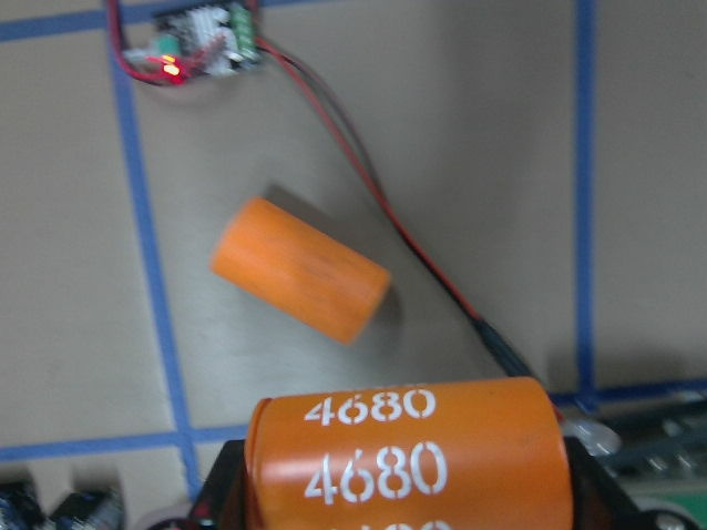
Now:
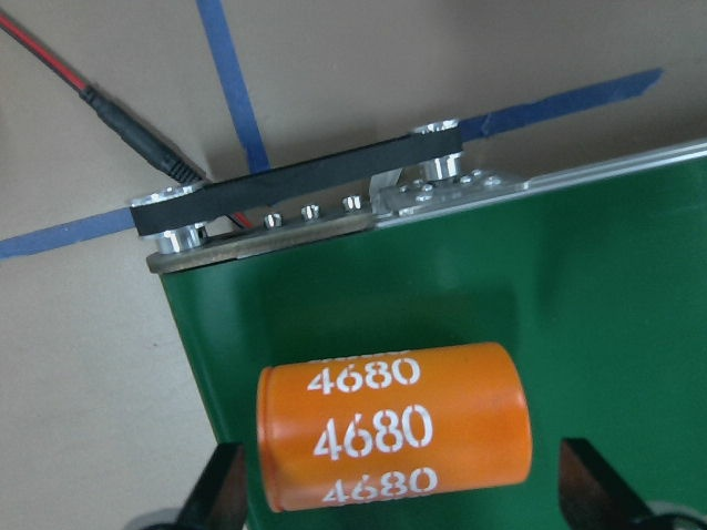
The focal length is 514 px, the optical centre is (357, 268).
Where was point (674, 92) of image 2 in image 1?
out of view
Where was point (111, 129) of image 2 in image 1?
[481, 340]
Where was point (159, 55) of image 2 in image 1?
[534, 294]
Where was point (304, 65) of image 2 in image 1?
[641, 315]
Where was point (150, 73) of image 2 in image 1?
[523, 306]
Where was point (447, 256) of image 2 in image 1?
out of view
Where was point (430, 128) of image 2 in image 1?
out of view
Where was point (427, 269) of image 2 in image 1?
out of view
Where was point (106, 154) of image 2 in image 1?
[472, 357]
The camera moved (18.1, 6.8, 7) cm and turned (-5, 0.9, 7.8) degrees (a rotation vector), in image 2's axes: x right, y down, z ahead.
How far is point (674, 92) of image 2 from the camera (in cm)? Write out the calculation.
In image 1: out of view, so can't triangulate
Depth ~ 23.6 cm
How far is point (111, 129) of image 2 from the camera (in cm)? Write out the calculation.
In image 1: (481, 340)
Lens distortion: small
With the camera's turn undone = (481, 340) rotated by (5, -0.9, -7.8) degrees = (477, 278)
Disparity in x = 477 - 111 = 366 px
Pixels from centre = 477 - 357 = 120 px
Depth = (focal length * move right - pixels from centre * move ahead) / disparity = (514 * 18.1 - 120 * 7) / 366 = (9303.4 - 840) / 366 = 8463.4 / 366 = 23.1 cm
